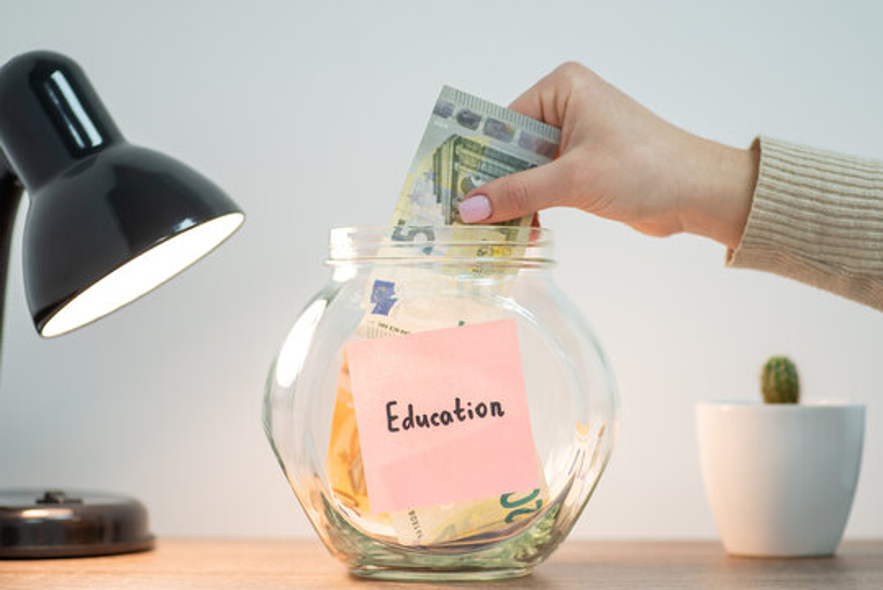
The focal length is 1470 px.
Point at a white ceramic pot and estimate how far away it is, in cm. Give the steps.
Location: (780, 474)
Edges: (700, 449), (852, 495)
Apparent size = sqrt((852 - 700)^2 + (495 - 449)^2) = 159 px
True size: about 8.1 cm
Distance from the camera = focal length * true size / apparent size = 1470 * 8.1 / 159 = 74.9 cm
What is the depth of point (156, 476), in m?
0.861
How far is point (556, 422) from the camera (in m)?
0.651
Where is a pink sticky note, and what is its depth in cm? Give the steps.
Location: (439, 423)
Edges: (433, 330), (452, 500)
Apparent size = sqrt((452 - 433)^2 + (500 - 330)^2) = 171 px
True size: about 7.3 cm
Distance from the camera = focal length * true size / apparent size = 1470 * 7.3 / 171 = 62.8 cm
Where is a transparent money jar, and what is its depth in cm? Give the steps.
Location: (441, 420)
Edges: (434, 226), (448, 577)
Apparent size = sqrt((448 - 434)^2 + (577 - 226)^2) = 351 px
True size: about 15.5 cm
Distance from the camera = focal length * true size / apparent size = 1470 * 15.5 / 351 = 64.9 cm
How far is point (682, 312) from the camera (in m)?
0.870
